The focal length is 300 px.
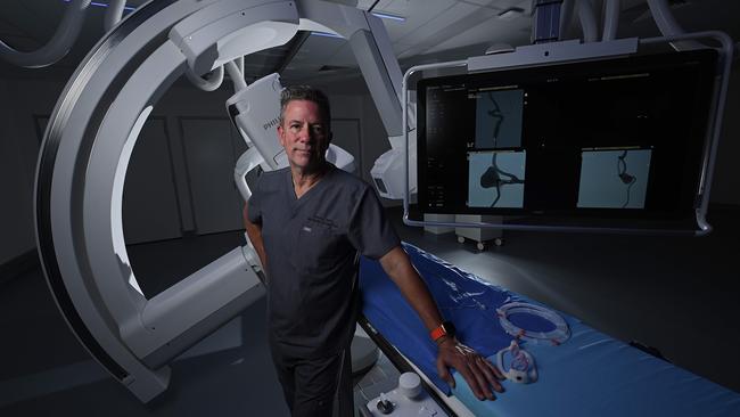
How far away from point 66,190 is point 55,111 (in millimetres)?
357

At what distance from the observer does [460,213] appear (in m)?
1.30

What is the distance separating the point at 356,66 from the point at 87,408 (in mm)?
4661

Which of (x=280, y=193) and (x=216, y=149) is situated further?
(x=216, y=149)

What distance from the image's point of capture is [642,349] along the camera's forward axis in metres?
1.15

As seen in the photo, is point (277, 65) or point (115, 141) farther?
point (277, 65)

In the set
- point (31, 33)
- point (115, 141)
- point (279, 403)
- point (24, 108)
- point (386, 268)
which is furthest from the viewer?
point (24, 108)

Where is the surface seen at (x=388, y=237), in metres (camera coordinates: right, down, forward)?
(0.07, 0.10, 1.07)

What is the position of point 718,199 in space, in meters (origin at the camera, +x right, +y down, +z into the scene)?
(7.16, -0.18, 6.20)

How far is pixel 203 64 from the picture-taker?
1.36 m

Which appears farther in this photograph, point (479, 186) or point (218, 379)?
point (218, 379)

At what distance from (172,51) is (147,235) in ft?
16.7

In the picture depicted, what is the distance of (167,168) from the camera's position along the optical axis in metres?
5.28

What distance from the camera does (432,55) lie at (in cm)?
427

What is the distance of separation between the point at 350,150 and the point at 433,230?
2.99 m

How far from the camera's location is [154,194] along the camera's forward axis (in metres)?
5.25

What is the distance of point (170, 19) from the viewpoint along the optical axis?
1328mm

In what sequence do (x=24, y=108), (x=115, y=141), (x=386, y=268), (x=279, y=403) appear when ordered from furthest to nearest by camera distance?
(x=24, y=108) > (x=279, y=403) > (x=115, y=141) > (x=386, y=268)

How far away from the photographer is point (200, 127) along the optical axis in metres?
5.43

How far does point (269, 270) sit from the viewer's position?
1230 mm

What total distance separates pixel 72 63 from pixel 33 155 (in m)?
1.73

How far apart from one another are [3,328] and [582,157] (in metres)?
4.66

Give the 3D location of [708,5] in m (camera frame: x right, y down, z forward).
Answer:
(3.26, -1.96, 2.91)
